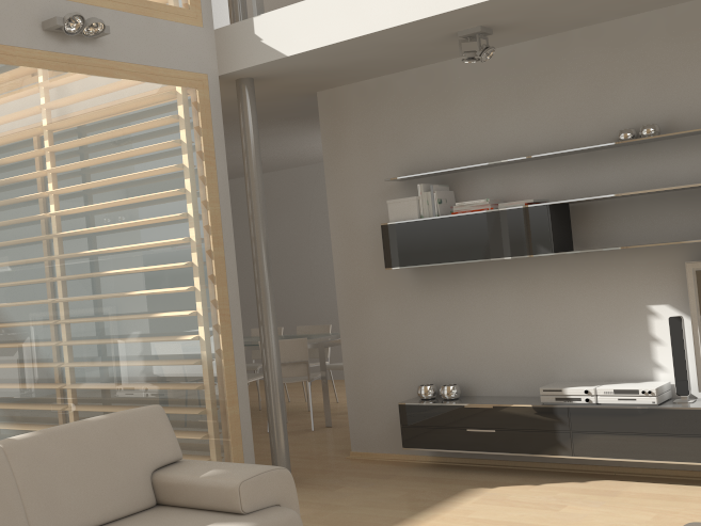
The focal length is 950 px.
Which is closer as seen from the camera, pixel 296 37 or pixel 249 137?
pixel 296 37

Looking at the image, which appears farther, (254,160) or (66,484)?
(254,160)

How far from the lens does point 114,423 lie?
13.6 feet

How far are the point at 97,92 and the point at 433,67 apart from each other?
2313 mm

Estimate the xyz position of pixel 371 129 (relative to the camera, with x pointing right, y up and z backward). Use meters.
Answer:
(0.15, 0.95, -6.70)

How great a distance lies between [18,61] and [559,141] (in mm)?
3209

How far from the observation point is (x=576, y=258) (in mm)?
5878

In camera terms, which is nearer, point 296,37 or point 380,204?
point 296,37

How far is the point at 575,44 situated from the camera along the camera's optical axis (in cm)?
580

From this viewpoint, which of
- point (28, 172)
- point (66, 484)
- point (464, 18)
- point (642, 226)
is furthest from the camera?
point (642, 226)

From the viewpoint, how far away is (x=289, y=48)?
18.7ft

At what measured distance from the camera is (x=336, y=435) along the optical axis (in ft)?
25.9

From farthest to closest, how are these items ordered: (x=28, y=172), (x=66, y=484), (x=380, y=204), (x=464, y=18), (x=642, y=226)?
(x=380, y=204) → (x=642, y=226) → (x=464, y=18) → (x=28, y=172) → (x=66, y=484)

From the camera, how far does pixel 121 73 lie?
5.38 m

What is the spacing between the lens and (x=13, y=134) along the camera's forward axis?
4.76 metres

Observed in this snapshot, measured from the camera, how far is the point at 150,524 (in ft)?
12.6

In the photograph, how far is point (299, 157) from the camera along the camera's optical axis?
430 inches

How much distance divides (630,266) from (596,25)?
4.77 ft

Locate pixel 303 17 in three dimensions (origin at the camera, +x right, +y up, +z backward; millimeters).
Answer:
(-281, 1464, -5617)

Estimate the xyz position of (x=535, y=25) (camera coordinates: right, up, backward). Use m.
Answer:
(1.08, 1.39, -5.58)

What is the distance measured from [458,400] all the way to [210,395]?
5.30 feet

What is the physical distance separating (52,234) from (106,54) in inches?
43.9

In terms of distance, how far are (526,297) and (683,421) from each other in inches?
49.5
